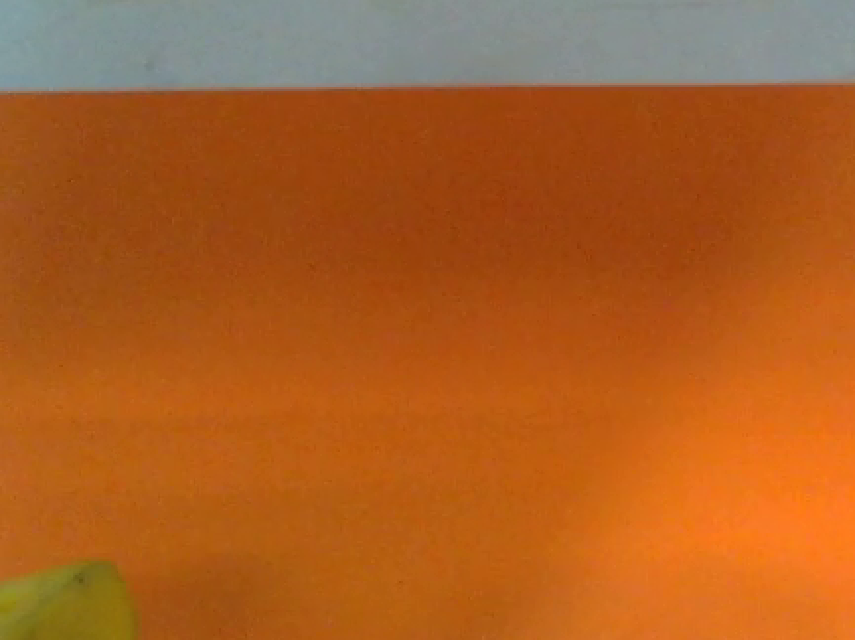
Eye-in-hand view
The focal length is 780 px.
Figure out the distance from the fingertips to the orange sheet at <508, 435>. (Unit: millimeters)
Distance is 53 millimeters.
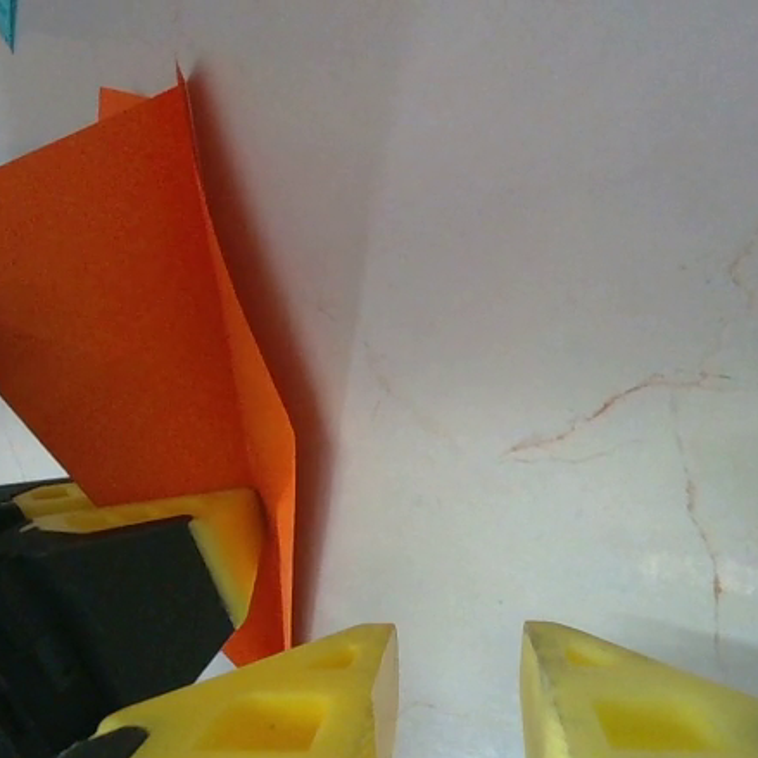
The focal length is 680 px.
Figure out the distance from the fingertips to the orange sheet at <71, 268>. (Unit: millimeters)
Distance is 139 millimeters.
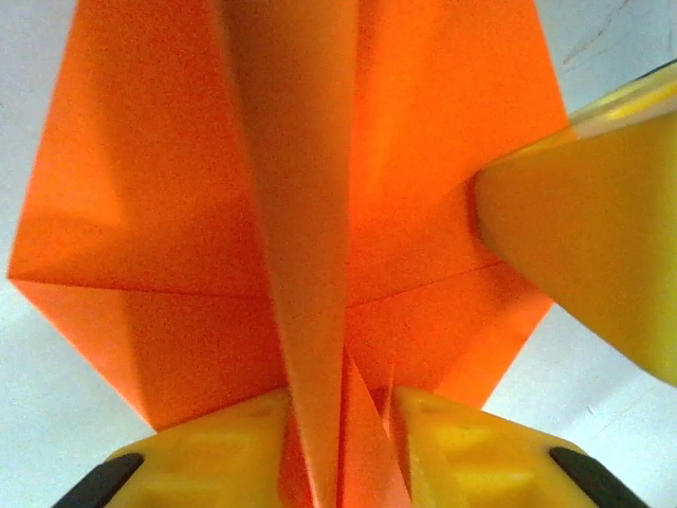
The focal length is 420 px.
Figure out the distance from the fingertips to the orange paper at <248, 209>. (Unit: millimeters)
Distance is 49 millimeters.
